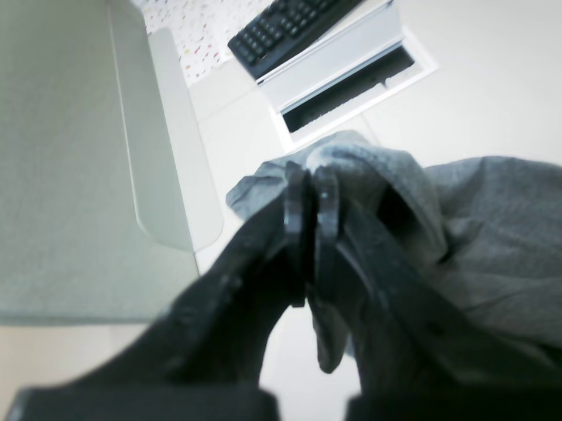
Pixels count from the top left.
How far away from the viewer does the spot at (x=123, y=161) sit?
40.9 centimetres
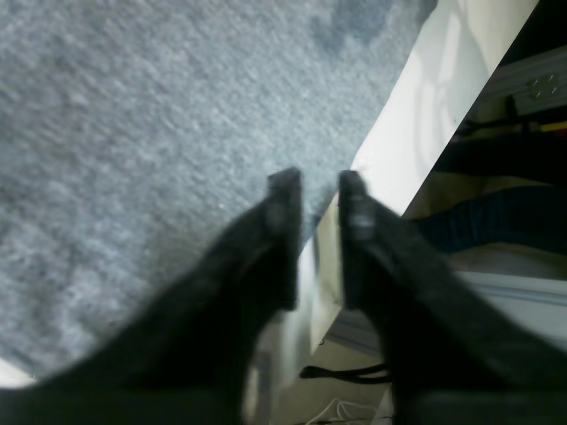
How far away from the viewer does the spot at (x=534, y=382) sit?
4.2 centimetres
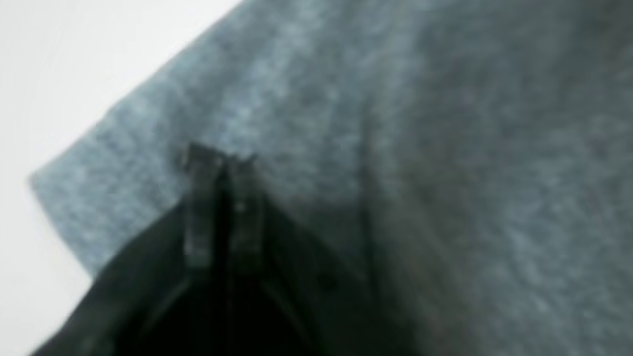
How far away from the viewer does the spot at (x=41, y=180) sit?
11.9 centimetres
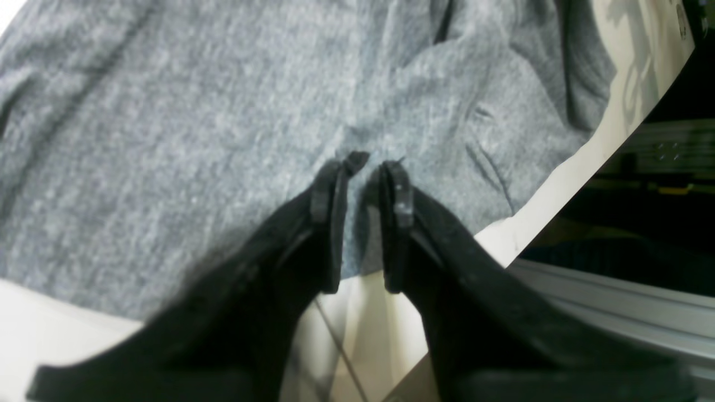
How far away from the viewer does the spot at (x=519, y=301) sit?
5.8 centimetres
